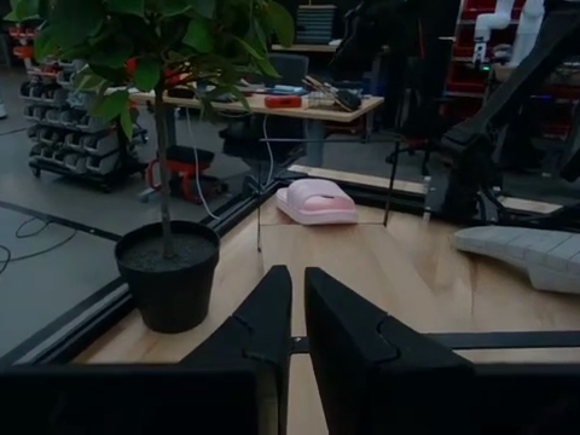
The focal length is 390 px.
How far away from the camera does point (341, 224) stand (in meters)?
0.657

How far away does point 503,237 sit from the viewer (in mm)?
622

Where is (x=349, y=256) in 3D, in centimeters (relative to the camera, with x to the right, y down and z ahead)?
(8.2, 5.5, 55.6)

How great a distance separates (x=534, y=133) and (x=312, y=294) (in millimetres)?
4065

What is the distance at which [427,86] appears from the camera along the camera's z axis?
3.892m

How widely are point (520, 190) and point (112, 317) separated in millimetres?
3000

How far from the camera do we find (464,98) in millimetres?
3902

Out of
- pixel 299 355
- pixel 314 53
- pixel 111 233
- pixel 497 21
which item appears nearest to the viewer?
pixel 299 355

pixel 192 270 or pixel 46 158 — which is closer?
pixel 192 270

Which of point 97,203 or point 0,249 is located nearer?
point 0,249

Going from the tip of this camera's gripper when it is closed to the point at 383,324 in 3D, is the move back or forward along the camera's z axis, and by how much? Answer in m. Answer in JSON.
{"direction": "back", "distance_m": 0.037}

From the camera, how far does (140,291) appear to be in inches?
16.67

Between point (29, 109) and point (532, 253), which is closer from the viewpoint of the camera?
point (532, 253)

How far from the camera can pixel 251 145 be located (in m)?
3.092

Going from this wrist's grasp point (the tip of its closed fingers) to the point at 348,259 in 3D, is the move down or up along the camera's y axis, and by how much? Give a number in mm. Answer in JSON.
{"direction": "down", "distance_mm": 38}

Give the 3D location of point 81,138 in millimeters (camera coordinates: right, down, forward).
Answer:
(-1849, -702, 3331)

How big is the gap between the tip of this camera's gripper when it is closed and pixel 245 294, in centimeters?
44.8

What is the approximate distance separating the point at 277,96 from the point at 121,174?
1704 millimetres

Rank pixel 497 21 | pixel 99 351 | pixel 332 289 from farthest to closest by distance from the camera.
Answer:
pixel 497 21, pixel 99 351, pixel 332 289

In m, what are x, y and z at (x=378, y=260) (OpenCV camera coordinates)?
(0.122, 0.060, 0.551)

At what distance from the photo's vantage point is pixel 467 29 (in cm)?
365.7

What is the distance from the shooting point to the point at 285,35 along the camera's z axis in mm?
347

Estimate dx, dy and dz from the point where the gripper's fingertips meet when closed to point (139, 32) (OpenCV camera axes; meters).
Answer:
(-0.110, -0.153, 0.163)

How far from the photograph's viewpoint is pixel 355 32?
0.584 meters

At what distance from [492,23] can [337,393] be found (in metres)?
2.556

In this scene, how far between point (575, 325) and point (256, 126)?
9.033ft

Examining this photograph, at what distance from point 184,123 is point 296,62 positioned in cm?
134.3
